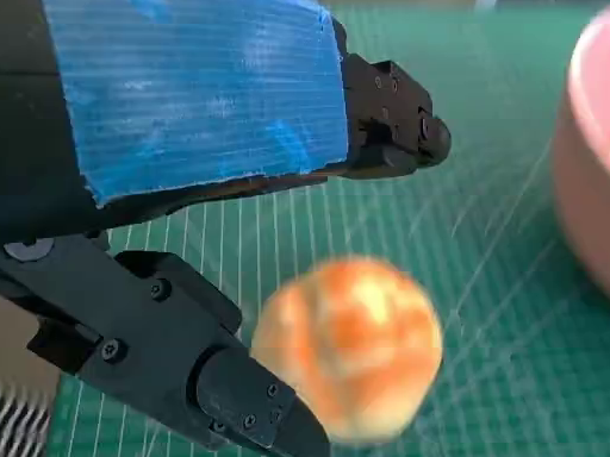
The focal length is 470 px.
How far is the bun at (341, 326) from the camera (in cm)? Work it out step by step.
Actual size ≈ 6.6 cm
Endpoints: (296, 277), (418, 408)
Size in pixels = √((418 - 296)² + (408 - 277)²) = 179 px
Distance = focal length × actual size / size in pixels = 470 × 6.6 / 179 = 17.3 cm
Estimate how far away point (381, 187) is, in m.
0.263
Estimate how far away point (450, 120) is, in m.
0.300
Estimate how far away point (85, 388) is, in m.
0.194
